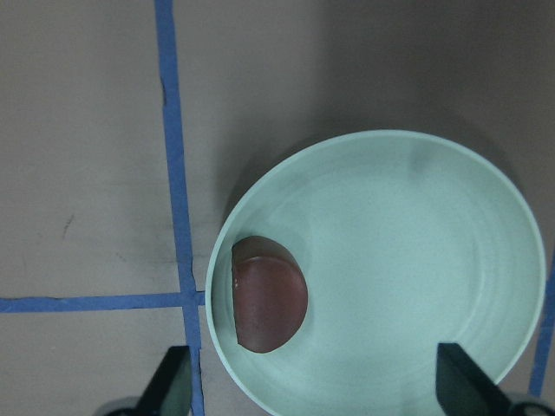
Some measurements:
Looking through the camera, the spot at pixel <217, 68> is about 22.3 cm away.
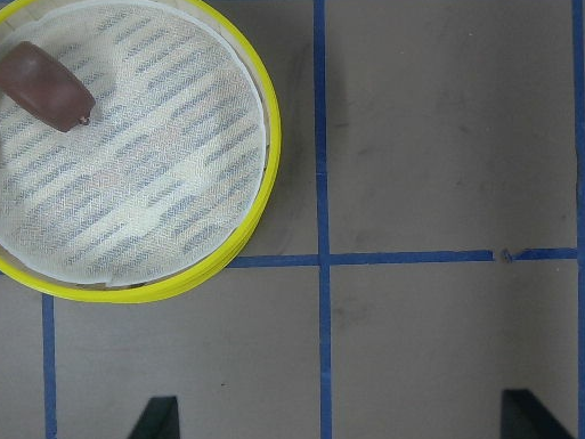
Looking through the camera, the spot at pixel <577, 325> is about 48.1 cm away.
